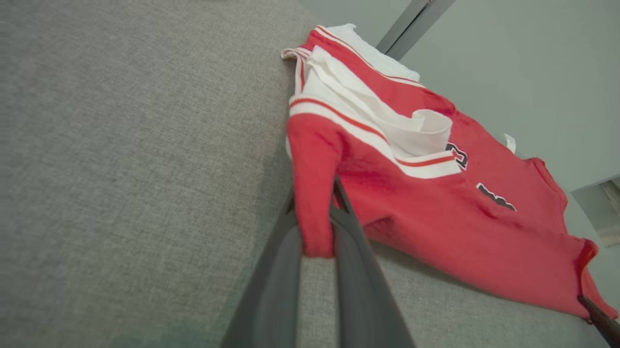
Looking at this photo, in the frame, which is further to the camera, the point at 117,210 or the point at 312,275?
the point at 312,275

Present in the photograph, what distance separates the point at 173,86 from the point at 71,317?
0.115 m

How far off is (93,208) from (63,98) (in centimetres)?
5.8

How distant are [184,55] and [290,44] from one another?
0.097m

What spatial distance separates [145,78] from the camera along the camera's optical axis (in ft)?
0.424

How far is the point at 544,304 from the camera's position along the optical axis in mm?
199

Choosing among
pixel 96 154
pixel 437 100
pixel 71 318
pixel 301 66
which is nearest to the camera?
pixel 71 318

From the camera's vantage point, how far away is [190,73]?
14.5cm

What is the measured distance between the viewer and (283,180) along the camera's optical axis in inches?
5.44

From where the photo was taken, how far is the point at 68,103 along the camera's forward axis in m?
0.105

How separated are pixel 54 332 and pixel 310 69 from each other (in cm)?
17.5

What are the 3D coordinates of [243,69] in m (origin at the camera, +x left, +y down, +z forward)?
(0.046, -0.069, 0.167)

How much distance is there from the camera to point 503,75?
0.599 meters

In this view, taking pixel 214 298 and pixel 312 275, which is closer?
pixel 214 298

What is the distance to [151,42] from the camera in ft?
0.469

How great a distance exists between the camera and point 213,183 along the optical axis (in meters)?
0.119

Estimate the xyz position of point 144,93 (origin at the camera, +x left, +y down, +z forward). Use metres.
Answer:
(0.089, -0.040, 0.125)

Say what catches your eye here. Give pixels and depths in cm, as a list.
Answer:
- darker grey strip [411,24]: 54.8 cm
